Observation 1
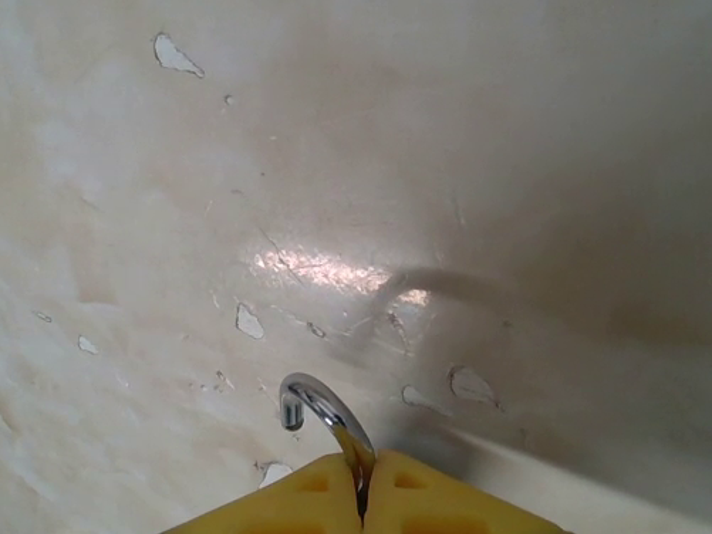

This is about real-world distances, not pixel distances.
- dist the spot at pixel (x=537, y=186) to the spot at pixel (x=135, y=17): 3 inches
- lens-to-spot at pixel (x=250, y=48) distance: 4 inches
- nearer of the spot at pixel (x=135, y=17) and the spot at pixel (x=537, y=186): the spot at pixel (x=537, y=186)
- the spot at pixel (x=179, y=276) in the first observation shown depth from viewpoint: 5 inches
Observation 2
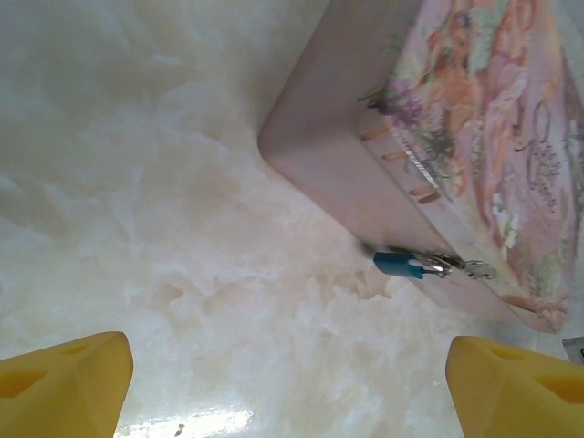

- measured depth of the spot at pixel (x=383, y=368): 10 inches
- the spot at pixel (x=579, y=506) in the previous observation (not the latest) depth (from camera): 4 inches
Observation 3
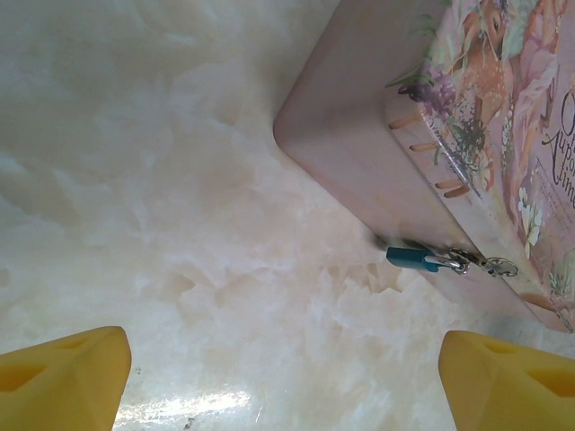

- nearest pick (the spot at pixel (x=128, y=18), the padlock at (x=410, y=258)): the spot at pixel (x=128, y=18)
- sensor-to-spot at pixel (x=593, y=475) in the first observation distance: 4 inches
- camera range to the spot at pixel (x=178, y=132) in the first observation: 4 inches
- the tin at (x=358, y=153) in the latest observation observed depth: 6 inches
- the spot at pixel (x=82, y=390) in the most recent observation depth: 3 inches
